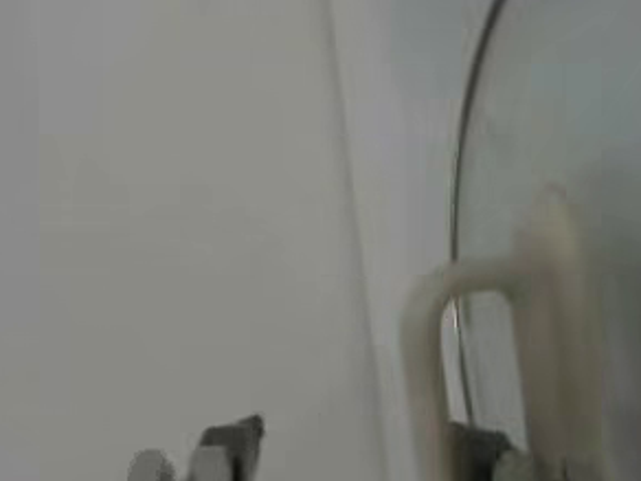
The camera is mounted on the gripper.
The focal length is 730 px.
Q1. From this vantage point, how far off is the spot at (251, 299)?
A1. 55.3 cm.

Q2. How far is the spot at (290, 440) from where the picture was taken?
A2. 55.4 cm.

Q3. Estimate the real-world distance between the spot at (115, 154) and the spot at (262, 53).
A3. 13.5 cm.

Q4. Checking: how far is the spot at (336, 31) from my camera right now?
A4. 54.5 cm.

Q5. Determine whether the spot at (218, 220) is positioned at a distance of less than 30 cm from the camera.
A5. No.

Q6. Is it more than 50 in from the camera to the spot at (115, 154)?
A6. No.

